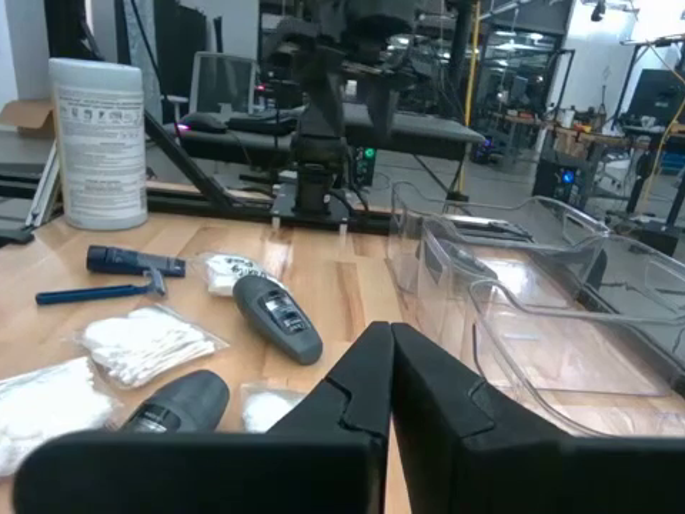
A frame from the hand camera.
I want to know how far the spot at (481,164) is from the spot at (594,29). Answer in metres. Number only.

1.88

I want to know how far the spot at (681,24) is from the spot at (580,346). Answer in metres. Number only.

5.89

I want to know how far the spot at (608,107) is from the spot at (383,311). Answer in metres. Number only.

5.76

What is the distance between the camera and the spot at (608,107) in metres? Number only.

5.13

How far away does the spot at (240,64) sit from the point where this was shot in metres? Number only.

3.30

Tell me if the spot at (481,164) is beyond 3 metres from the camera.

yes

